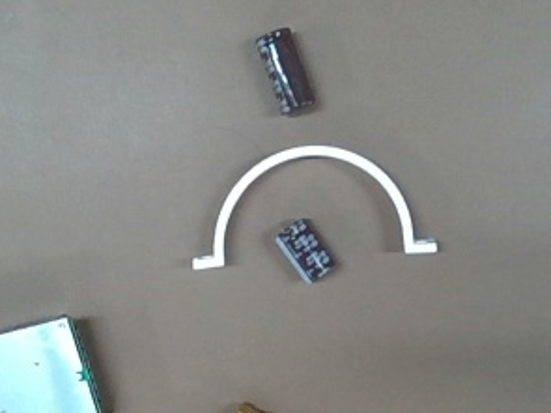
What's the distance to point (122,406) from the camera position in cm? 62.1 cm
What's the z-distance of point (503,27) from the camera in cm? 59.7 cm
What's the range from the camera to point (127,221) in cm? 61.1 cm
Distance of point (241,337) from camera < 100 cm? Yes
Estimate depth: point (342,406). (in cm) 61.8 cm
